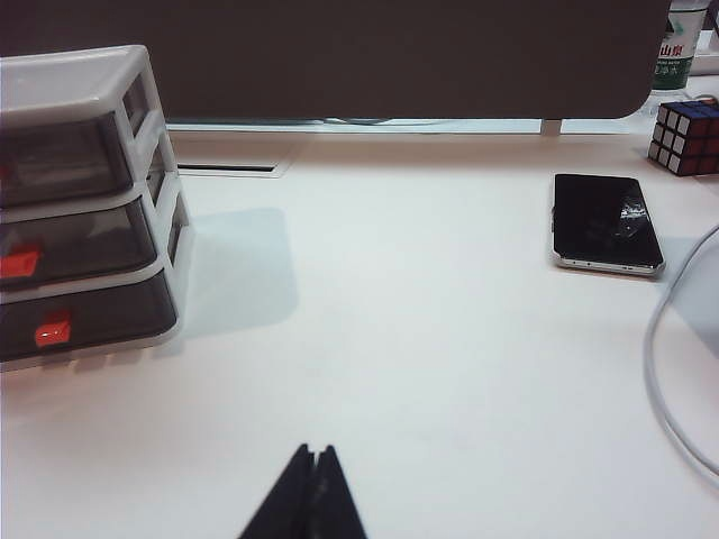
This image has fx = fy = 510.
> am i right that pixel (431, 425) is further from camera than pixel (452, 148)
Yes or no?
No.
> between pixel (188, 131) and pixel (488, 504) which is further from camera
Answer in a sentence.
Pixel (188, 131), it's more distant.
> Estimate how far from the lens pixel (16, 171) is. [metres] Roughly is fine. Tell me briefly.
Estimated at 0.26 meters.
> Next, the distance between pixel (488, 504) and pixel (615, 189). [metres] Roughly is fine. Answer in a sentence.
The distance is about 0.35 meters.
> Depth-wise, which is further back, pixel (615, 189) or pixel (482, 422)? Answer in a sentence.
Pixel (615, 189) is the farther one.
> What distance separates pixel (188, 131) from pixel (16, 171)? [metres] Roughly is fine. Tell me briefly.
Somewhere around 0.47 meters.
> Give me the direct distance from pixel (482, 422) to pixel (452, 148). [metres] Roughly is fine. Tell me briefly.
About 0.41 meters apart.
